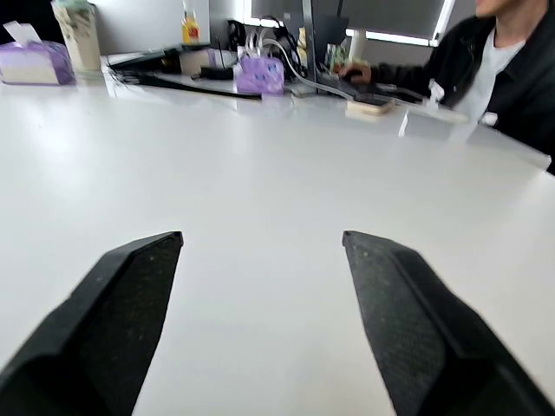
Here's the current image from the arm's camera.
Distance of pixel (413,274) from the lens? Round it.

roughly 6cm

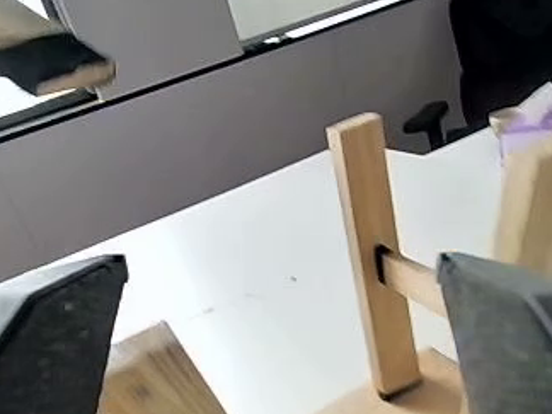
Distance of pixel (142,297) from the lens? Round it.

roughly 70cm

